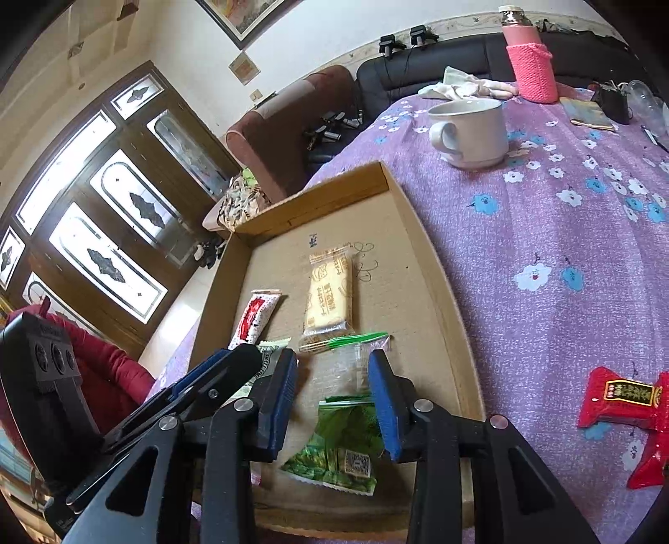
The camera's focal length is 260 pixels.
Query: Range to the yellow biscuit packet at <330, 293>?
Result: About 198 millimeters.
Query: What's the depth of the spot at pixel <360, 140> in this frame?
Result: 407 millimeters, roughly.
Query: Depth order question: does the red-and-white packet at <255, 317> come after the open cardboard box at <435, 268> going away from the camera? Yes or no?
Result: yes
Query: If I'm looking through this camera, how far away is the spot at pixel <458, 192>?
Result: I'd say 213 millimeters.
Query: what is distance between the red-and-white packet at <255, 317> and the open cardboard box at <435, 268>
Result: It's about 156 millimeters.
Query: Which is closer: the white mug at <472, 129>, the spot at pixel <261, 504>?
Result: The spot at pixel <261, 504> is closer.
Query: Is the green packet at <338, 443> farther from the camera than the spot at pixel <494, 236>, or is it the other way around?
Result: The spot at pixel <494, 236> is further away.
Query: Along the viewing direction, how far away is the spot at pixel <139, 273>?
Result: Looks like 2310 millimeters.
